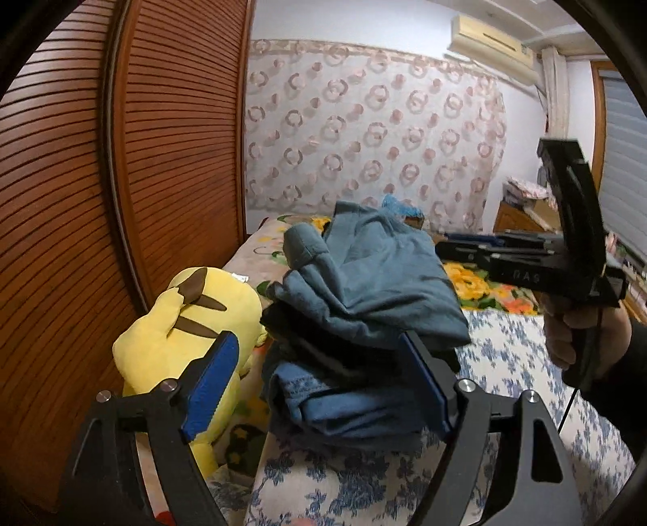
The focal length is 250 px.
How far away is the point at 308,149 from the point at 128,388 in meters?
1.950

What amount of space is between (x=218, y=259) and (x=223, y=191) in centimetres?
29.1

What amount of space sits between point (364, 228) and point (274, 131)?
1883 millimetres

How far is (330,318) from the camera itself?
15.9 centimetres

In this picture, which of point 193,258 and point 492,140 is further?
point 492,140

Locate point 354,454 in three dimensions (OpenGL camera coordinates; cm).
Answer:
(3.5, -16.6, -18.6)

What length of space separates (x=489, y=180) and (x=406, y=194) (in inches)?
31.55

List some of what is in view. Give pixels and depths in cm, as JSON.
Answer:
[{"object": "yellow plush toy", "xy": [186, 324], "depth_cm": 40.6}, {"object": "slatted wooden wardrobe doors", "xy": [162, 162], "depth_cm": 53.3}, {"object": "blue-grey pants", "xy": [364, 308], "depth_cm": 15.8}, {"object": "blue-print sheet", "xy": [506, 356], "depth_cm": 28.4}]

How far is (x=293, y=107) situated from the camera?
165.7 cm

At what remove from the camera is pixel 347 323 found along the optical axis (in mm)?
157

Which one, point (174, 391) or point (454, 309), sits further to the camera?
point (454, 309)

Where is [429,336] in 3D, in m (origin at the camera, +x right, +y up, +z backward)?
(0.071, -0.040, -0.145)

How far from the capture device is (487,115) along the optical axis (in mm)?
1433

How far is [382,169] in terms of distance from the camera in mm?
1852

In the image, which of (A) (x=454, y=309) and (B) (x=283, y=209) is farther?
(B) (x=283, y=209)

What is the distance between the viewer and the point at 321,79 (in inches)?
59.80

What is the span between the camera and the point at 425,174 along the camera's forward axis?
1816 mm

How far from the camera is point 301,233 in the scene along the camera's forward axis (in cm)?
18.3
